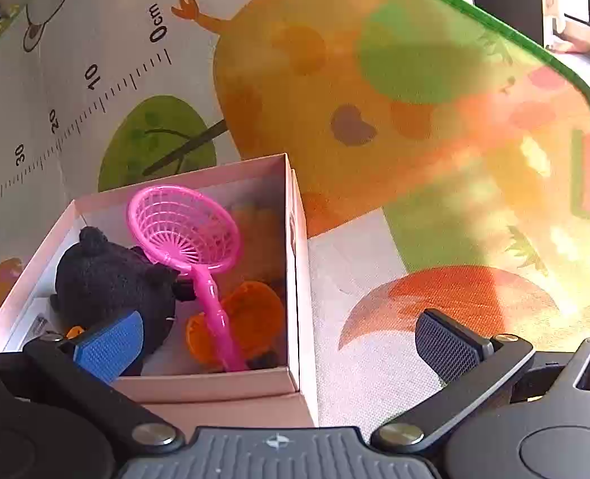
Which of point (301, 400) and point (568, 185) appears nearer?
point (301, 400)

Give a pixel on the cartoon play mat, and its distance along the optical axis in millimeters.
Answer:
(440, 124), 330 millimeters

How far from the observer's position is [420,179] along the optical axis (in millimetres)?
329

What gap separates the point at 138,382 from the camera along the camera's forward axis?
0.550 feet

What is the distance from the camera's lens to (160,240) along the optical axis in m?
0.266

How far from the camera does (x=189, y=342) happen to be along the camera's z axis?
0.235 metres

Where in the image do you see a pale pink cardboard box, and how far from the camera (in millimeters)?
(215, 387), 166 millimeters

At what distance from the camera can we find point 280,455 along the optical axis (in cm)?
5.4

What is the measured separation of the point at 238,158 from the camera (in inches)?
15.02

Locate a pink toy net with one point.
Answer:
[187, 228]

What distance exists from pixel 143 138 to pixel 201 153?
0.250ft

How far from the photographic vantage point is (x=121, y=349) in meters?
0.110

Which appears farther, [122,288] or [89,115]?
[89,115]

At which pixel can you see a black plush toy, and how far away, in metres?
[108, 276], 0.233 metres

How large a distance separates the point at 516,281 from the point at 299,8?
29.7 cm

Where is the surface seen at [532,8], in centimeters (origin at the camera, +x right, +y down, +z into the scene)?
(57.1, -53.1, 75.9)

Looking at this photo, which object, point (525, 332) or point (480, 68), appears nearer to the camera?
point (525, 332)

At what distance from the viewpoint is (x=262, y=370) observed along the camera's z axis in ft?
0.531

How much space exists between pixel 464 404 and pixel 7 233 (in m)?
0.589

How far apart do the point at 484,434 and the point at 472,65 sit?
34.4 cm

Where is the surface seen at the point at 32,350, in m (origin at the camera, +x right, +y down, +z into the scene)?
(-0.059, 0.026, 0.079)

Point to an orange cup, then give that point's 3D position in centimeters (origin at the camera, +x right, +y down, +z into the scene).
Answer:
[248,316], at (-2.8, 4.6, 24.7)
